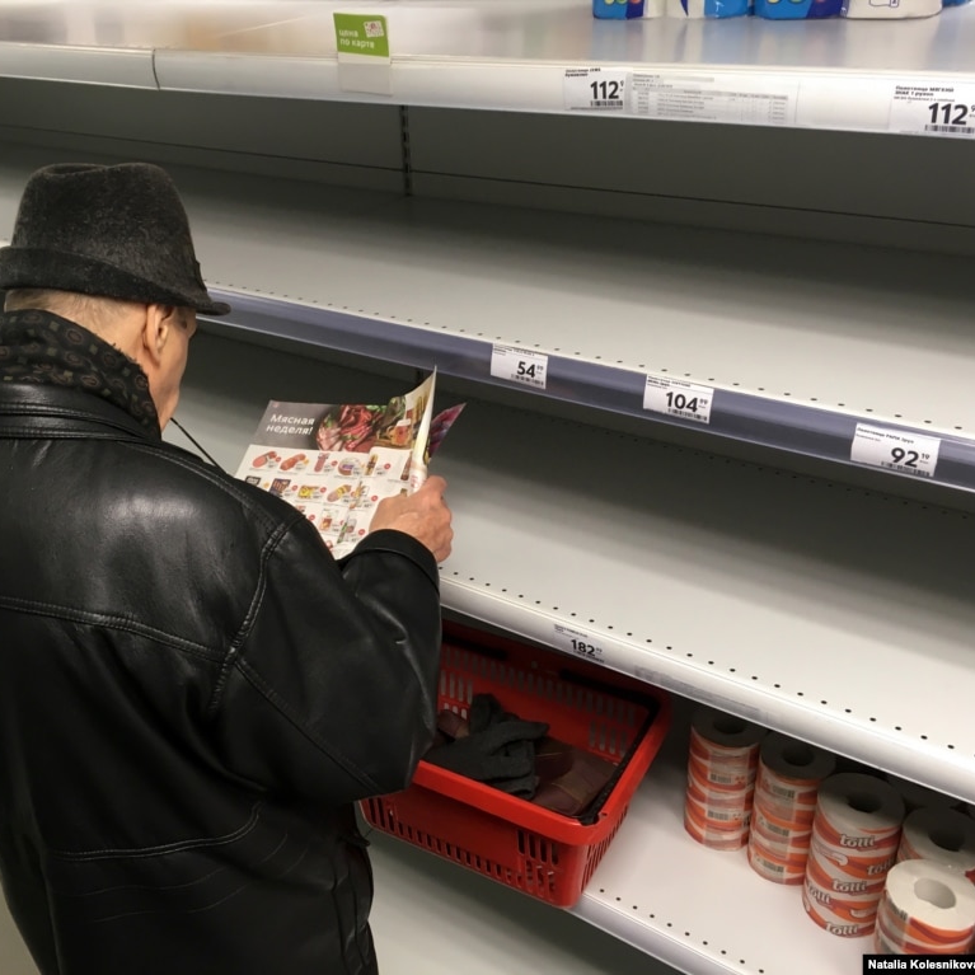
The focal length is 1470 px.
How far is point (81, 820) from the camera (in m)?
1.370
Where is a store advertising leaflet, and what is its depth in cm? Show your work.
Location: (346, 458)
Edge pixels: (242, 478), (460, 411)
Size in pixels = √((460 - 242)² + (478 - 411)²) = 228 px
Real size ≈ 26.1 cm
Depth = focal length × real size / size in pixels = 1470 × 26.1 / 228 = 168.3 cm
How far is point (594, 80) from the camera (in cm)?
130.3
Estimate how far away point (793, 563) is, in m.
1.597
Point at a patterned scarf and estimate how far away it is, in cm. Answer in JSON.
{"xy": [60, 360], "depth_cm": 128.8}
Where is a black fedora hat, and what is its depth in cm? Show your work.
Location: (106, 238)
Edge pixels: (17, 220), (193, 253)
Size in pixels = √((193 - 17)² + (253 - 220)²) = 179 px
Real size ≈ 16.2 cm
Depth = focal length × real size / size in pixels = 1470 × 16.2 / 179 = 133.0 cm
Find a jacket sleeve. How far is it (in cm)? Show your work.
Location: (333, 670)
Edge pixels: (294, 795), (378, 531)
Size in pixels = √((378 - 294)² + (795 - 531)²) = 277 px
Real size ≈ 25.0 cm
Depth = focal length × real size / size in pixels = 1470 × 25.0 / 277 = 132.7 cm
